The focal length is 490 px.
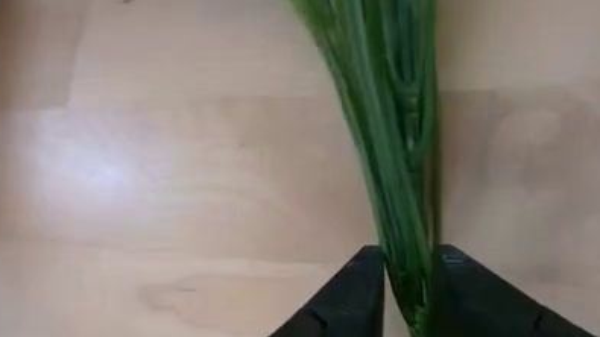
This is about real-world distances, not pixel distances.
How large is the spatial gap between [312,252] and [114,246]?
67 millimetres

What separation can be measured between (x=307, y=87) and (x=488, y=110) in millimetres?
52

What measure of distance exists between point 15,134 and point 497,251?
0.575 ft

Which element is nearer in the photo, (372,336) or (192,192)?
(372,336)

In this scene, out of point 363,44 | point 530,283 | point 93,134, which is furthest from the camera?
point 93,134

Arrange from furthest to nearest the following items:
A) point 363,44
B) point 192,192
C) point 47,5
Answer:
point 47,5
point 192,192
point 363,44

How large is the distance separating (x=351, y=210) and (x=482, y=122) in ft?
0.14

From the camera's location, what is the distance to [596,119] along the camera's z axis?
0.11 meters

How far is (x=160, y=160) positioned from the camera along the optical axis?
0.16 m

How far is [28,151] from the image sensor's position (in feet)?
0.62

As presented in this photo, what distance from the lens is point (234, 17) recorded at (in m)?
0.17

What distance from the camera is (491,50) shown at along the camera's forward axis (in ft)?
0.42

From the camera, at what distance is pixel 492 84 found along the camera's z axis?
126 mm

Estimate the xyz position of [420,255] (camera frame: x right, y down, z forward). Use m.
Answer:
(0.028, 0.021, 0.113)

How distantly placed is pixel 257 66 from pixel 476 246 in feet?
0.28

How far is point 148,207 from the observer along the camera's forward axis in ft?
0.52

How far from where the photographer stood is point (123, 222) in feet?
0.53

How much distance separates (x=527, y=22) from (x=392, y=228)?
67mm

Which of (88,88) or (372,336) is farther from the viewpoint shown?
(88,88)

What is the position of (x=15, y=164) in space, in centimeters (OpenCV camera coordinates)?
(-10.3, -0.1, 18.8)

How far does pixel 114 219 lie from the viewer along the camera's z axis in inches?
6.39

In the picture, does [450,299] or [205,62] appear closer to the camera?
[450,299]

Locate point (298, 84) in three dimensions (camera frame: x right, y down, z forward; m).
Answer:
(0.000, -0.025, 0.147)
